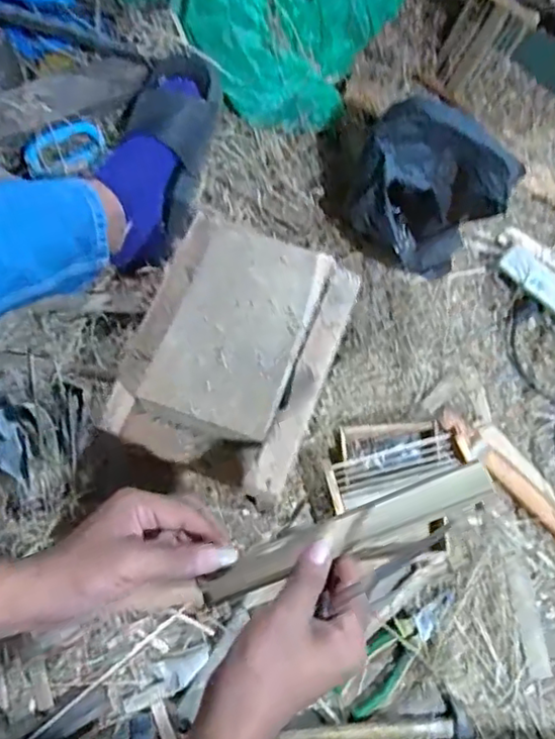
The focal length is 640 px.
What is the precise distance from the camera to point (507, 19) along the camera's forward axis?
0.838 m

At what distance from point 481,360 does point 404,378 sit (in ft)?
0.384

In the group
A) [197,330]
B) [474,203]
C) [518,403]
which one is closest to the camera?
[197,330]

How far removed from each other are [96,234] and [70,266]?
5.0cm

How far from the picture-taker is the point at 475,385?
823 mm

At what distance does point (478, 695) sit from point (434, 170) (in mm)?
588

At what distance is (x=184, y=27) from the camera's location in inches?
32.10

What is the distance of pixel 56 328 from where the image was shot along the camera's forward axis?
0.800m

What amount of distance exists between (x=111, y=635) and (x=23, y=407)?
0.923 ft

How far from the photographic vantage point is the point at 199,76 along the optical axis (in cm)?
81.3

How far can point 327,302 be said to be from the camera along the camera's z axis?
678mm

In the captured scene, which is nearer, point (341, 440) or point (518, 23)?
point (341, 440)

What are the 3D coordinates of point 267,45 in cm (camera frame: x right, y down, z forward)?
(-1.2, -40.1, 78.9)

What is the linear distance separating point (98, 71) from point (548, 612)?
34.71 inches

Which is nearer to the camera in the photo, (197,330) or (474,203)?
(197,330)

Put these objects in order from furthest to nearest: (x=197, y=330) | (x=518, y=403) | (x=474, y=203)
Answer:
(x=518, y=403)
(x=474, y=203)
(x=197, y=330)

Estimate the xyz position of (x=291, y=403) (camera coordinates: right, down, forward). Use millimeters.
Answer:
(15, 34, 647)

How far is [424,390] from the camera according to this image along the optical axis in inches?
31.80

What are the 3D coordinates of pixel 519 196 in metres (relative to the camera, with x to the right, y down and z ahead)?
(0.343, -0.246, 0.892)

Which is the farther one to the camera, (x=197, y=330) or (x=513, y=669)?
(x=513, y=669)

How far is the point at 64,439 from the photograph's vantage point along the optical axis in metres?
0.762

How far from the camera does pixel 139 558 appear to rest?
16.94 inches

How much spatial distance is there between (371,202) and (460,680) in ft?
1.799
